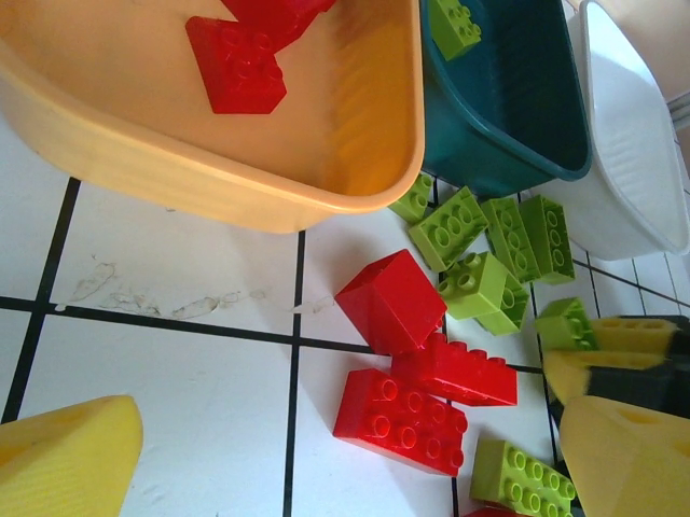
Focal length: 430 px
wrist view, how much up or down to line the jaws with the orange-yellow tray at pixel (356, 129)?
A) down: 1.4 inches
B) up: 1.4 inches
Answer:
B
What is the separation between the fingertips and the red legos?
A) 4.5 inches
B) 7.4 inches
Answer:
A
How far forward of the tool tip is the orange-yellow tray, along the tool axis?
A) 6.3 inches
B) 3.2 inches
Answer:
A
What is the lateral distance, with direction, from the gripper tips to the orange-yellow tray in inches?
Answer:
right: 0.2 inches
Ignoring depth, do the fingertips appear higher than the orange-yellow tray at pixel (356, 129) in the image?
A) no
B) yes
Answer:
A
